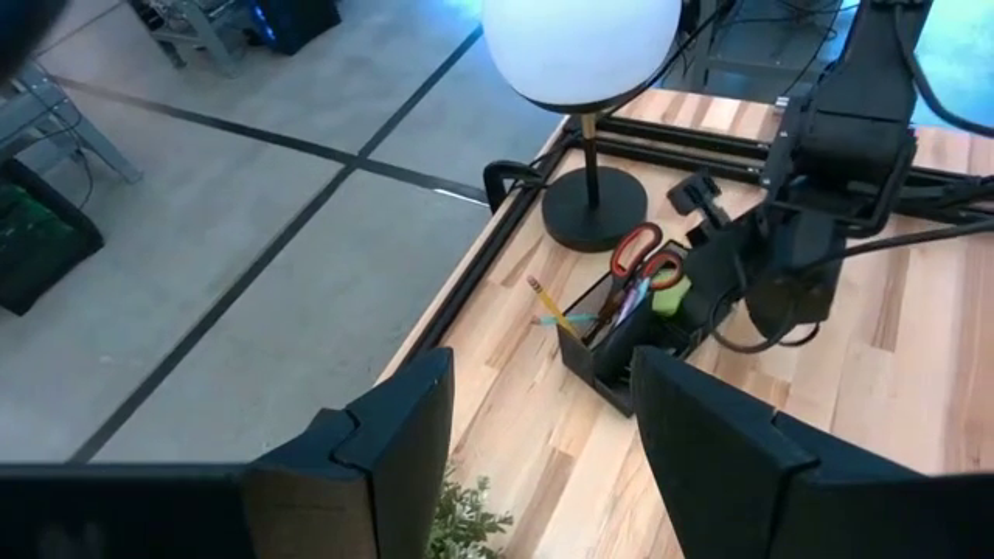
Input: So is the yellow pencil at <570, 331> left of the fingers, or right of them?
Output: Right
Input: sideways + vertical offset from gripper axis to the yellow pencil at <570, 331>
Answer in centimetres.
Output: 6.3 cm right, 17.4 cm down
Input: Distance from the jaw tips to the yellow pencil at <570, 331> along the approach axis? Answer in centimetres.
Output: 38.9 cm
